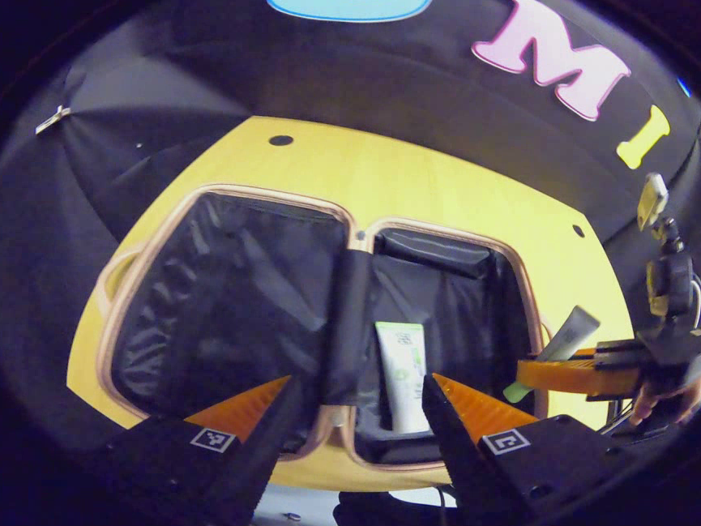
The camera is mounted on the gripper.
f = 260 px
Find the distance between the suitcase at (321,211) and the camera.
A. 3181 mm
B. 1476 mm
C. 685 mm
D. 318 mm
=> D
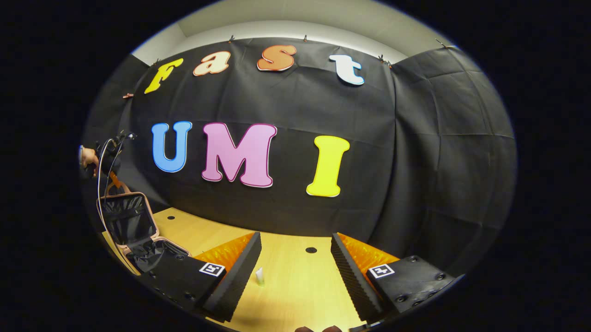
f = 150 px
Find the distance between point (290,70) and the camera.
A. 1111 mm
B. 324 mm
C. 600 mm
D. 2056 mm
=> C
